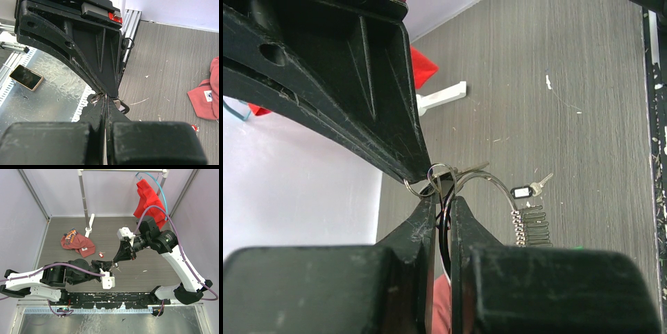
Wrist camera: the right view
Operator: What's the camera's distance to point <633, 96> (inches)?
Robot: 16.2 in from the camera.
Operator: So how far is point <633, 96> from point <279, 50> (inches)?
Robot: Estimated: 18.7 in.
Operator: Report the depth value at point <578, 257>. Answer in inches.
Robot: About 1.4 in from the camera.
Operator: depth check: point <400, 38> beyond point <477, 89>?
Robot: No.
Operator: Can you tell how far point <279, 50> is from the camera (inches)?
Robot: Estimated at 3.8 in.
